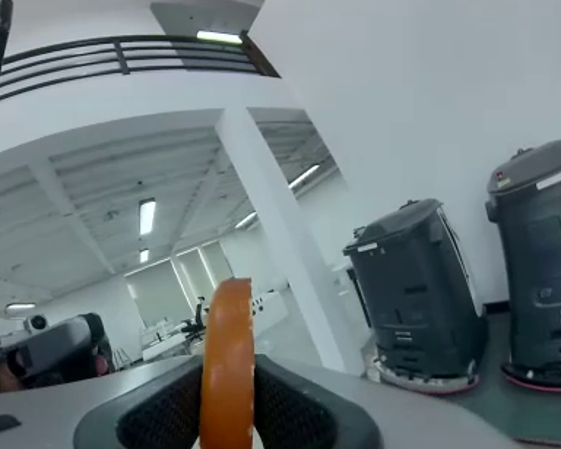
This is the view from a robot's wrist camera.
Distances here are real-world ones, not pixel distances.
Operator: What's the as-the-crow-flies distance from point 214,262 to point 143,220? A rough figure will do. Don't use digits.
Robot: Three hundred sixty-nine centimetres
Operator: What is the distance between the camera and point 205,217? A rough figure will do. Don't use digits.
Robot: Four hundred eighty-three centimetres
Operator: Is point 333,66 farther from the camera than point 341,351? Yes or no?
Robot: Yes
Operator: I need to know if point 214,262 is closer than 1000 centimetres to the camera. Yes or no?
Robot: Yes
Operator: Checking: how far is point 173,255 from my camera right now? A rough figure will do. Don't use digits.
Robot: Five hundred fifty-six centimetres
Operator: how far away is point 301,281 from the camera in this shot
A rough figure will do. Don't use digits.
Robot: One hundred fifty-seven centimetres
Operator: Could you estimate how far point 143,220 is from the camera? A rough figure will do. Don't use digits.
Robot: Two hundred fifty-seven centimetres
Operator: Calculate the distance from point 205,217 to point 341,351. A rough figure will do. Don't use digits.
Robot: Four hundred thirteen centimetres
